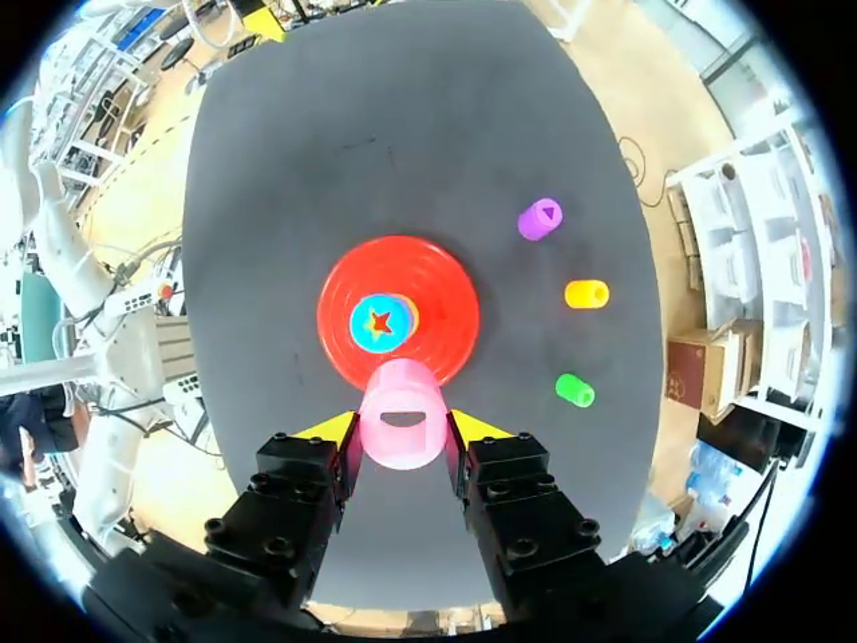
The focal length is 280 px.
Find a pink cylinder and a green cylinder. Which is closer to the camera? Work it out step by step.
Pink cylinder: at (403, 391), depth: about 10.8 cm
Green cylinder: at (572, 389), depth: about 26.6 cm
Compare the depths: 10.8 < 26.6
Closer: pink cylinder
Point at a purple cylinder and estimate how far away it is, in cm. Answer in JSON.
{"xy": [540, 220], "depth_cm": 24.8}
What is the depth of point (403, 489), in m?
0.31
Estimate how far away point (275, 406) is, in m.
0.32
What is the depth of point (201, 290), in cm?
32.3
